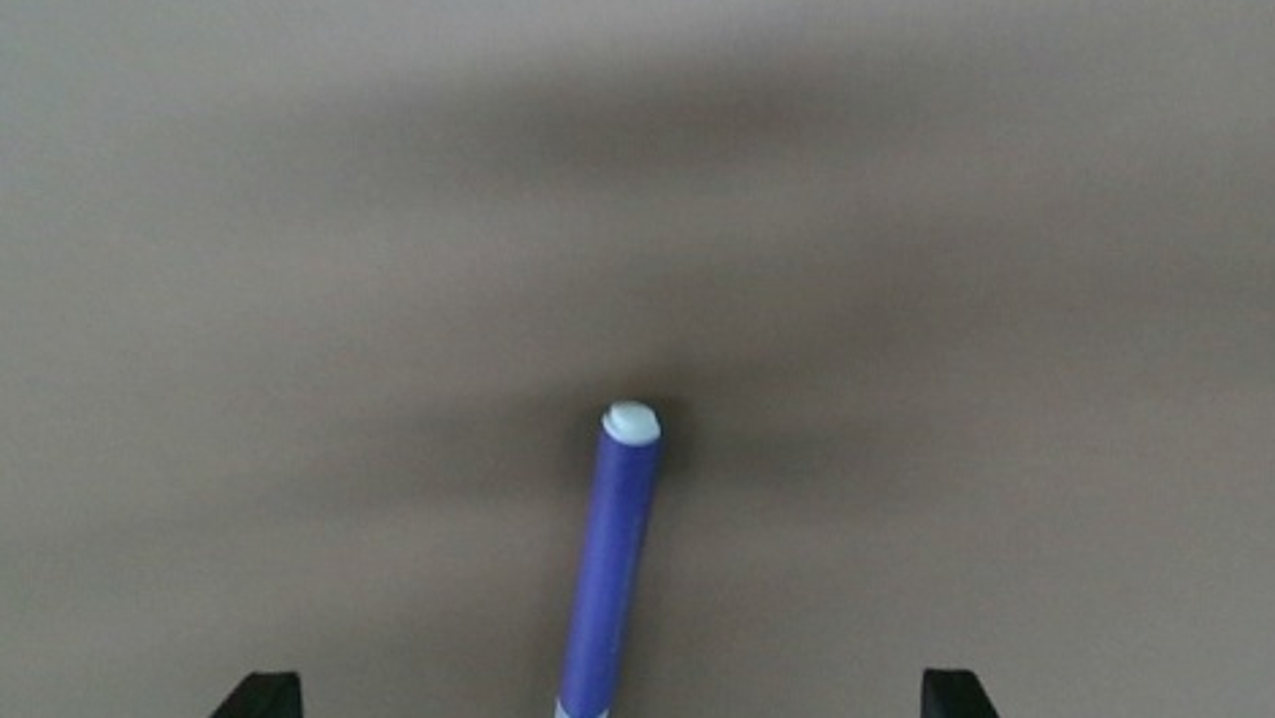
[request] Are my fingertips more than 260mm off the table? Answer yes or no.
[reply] no
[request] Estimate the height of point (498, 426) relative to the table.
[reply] about 0mm
